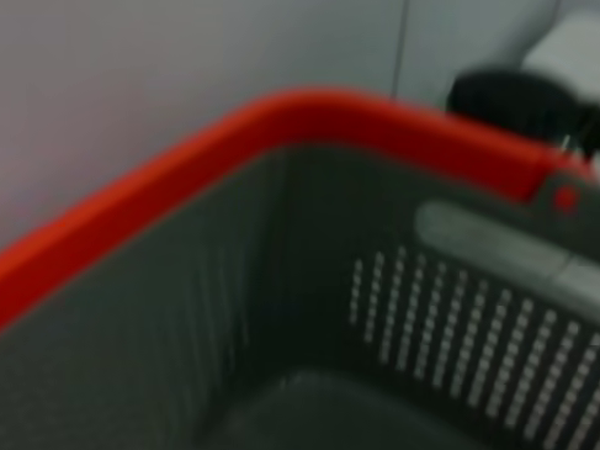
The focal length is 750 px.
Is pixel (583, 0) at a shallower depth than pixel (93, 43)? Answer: no
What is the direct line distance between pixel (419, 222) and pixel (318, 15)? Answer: 12.7 cm
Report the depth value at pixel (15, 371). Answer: 26.7 cm
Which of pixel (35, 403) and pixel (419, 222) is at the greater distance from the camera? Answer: pixel (419, 222)
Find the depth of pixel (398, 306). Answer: 37.6 cm
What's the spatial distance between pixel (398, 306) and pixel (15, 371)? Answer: 18.5 cm
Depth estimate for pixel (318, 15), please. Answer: 39.0 cm
